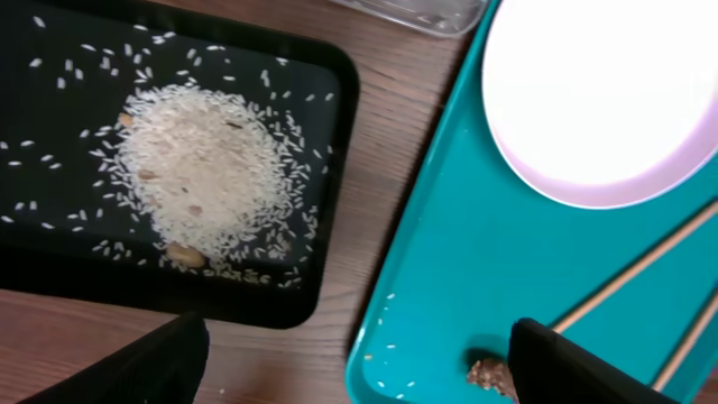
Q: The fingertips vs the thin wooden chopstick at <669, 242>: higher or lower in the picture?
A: lower
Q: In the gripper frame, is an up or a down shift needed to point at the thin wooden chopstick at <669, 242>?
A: down
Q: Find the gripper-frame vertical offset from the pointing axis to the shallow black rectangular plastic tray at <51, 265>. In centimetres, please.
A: 8.2 cm down
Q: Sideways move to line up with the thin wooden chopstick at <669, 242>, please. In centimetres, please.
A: 24.8 cm to the right
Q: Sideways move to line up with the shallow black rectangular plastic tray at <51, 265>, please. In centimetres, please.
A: 22.2 cm to the left
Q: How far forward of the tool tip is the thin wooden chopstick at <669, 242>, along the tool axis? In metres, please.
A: 0.176 m
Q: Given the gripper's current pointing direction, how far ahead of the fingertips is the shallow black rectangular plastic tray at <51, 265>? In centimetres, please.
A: 14.2 cm
